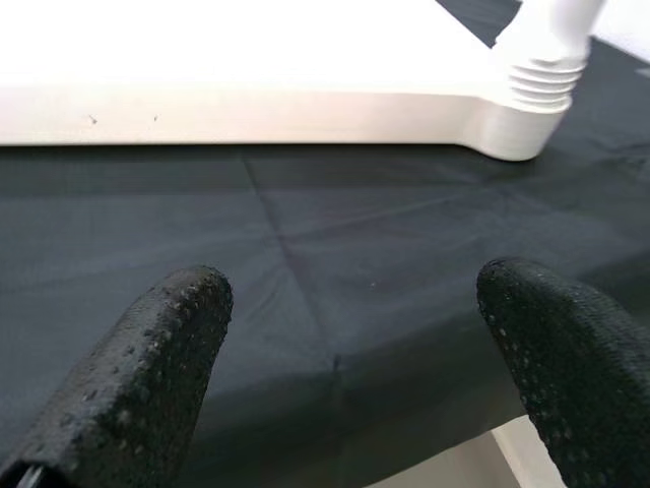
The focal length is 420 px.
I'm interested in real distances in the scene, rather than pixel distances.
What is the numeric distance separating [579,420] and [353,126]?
224 mm

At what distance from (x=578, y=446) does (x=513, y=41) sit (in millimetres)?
273

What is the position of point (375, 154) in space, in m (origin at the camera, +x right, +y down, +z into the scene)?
(0.030, -0.060, 0.274)

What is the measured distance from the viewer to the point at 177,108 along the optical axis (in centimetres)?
23.1

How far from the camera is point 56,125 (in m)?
0.218

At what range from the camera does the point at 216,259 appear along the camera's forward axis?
0.620 feet

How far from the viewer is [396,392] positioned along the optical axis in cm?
17.6

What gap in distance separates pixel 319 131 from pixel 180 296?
0.201 m

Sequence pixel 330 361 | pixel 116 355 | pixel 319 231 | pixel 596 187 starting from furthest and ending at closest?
pixel 596 187
pixel 319 231
pixel 330 361
pixel 116 355

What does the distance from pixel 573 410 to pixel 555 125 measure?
10.66 inches

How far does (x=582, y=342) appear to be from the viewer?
0.068 m

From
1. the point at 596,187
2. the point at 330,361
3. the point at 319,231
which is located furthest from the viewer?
the point at 596,187

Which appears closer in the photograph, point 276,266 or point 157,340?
point 157,340

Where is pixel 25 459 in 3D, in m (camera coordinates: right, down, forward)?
(-0.037, 0.026, 0.050)

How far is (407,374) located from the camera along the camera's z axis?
175mm

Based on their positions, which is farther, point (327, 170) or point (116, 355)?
point (327, 170)

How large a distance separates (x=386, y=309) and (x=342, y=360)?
31mm

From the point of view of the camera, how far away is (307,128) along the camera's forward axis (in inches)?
10.12

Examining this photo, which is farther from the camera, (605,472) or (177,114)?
(177,114)

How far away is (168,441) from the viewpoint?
69mm

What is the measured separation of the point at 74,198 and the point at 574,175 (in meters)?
0.314

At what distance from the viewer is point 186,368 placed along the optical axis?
0.075 meters

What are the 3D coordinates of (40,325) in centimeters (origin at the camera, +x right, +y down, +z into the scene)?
(-10.4, 2.9, 14.8)
